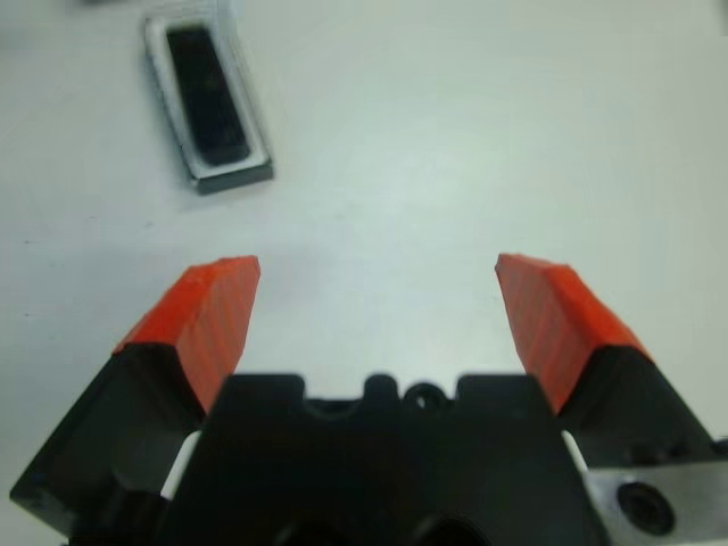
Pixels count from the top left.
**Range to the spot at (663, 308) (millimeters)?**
306

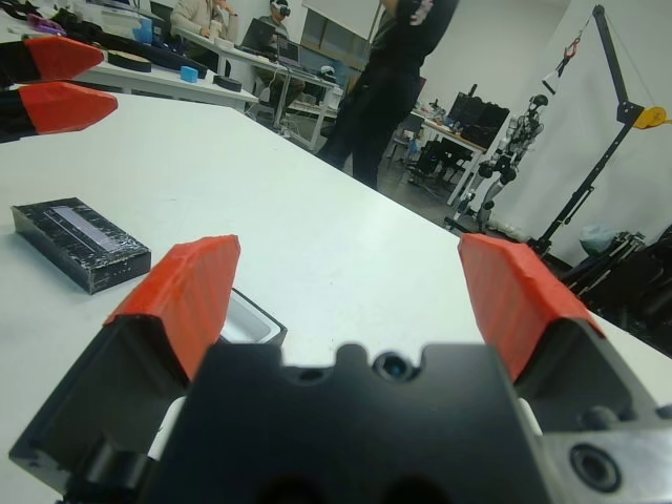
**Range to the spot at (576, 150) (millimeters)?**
2707

